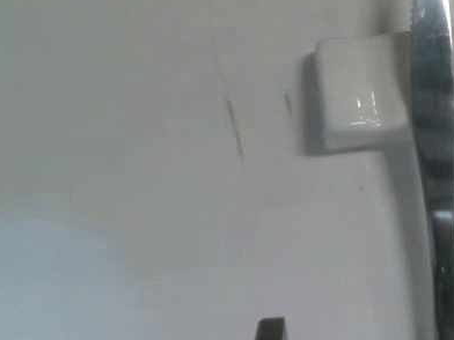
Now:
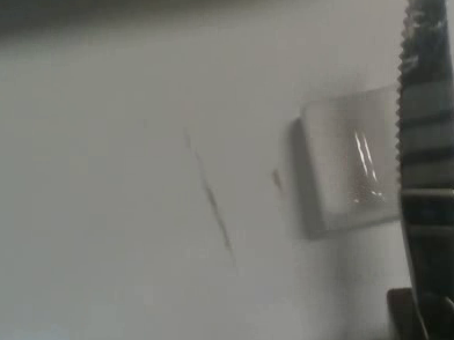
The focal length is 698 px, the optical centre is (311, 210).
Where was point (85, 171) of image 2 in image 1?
[126, 77]
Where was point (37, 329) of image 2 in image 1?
[75, 203]
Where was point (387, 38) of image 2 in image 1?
out of view
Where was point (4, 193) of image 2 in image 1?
[56, 87]
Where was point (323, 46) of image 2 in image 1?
out of view
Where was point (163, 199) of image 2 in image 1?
[191, 108]
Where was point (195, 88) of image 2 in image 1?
[227, 18]
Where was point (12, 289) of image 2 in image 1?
[56, 168]
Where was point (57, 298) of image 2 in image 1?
[94, 180]
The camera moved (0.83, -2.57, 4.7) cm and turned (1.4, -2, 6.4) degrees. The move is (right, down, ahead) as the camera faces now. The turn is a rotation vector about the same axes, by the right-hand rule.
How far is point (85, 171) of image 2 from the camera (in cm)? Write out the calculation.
Same point in image 1: (126, 77)
Lens distortion: small
With the camera's turn undone = (126, 77) rotated by (-1.4, 2, -6.4) degrees = (140, 115)
Shift in y = 115 - 171 = -56 px
Pixels from centre = 115 - 210 = -95 px
Depth = (focal length * move down - pixels from centre * move ahead) / shift = (698 * (-2.57) - (-95) * 4.7) / (-56) = (-1793.86 - (-446.5)) / (-56) = -1347.36 / (-56) = 24.1 cm
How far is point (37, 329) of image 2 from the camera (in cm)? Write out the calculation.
Same point in image 1: (75, 203)
Lens distortion: small
With the camera's turn undone = (75, 203) rotated by (-1.4, 2, -6.4) degrees = (103, 245)
Shift in y = 245 - 329 = -84 px
Pixels from centre = 245 - 210 = 35 px
Depth = (focal length * move down - pixels from centre * move ahead) / shift = (698 * (-2.57) - 35 * 4.7) / (-84) = (-1793.86 - 164.5) / (-84) = -1958.36 / (-84) = 23.3 cm
